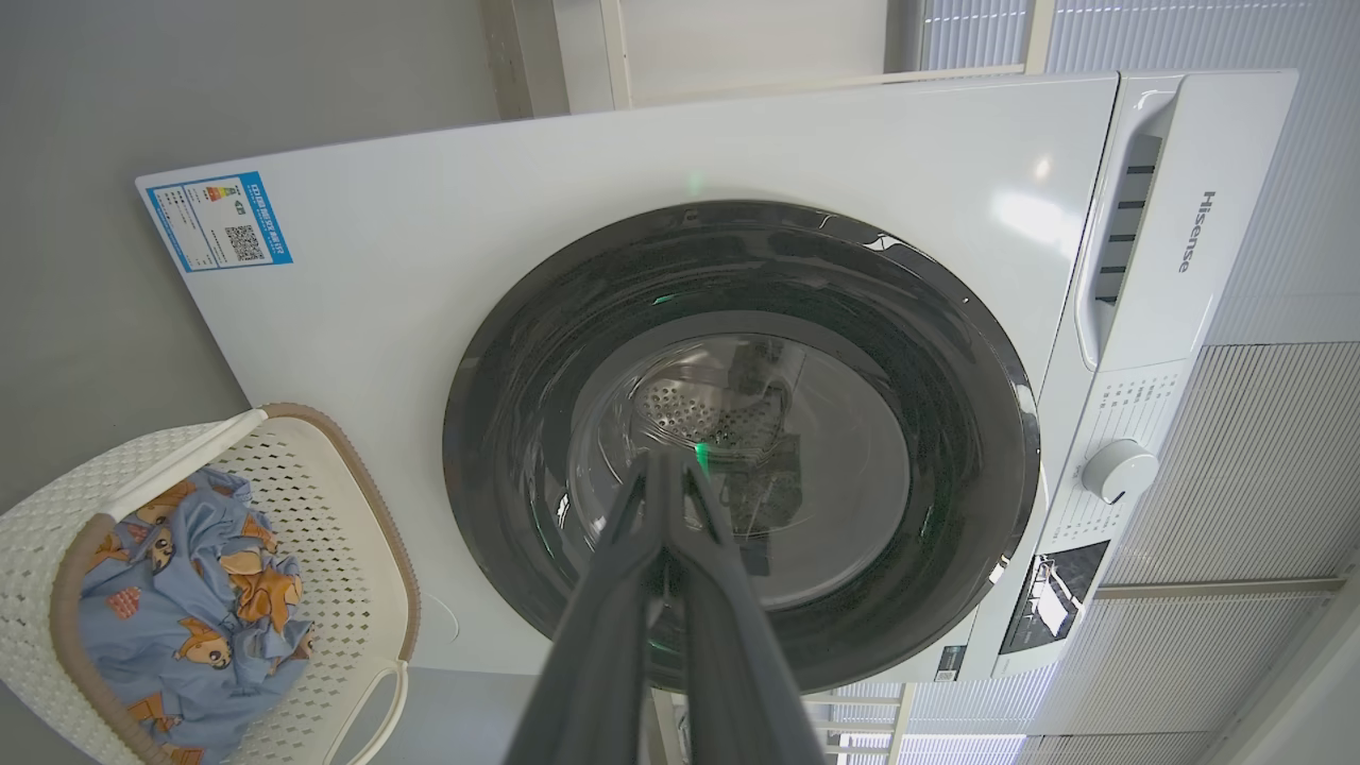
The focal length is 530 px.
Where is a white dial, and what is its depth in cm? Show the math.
Pixel: (1116, 471)
Edges: (1095, 495), (1143, 447)
Size in pixels = √((1143 - 1095)² + (495 - 447)²) = 68 px
True size ≈ 5.0 cm
Depth = focal length · true size / size in pixels = 530 · 5.0 / 68 = 39.0 cm
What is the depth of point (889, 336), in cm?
34.5
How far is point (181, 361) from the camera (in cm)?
40.6
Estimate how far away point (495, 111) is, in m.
0.835
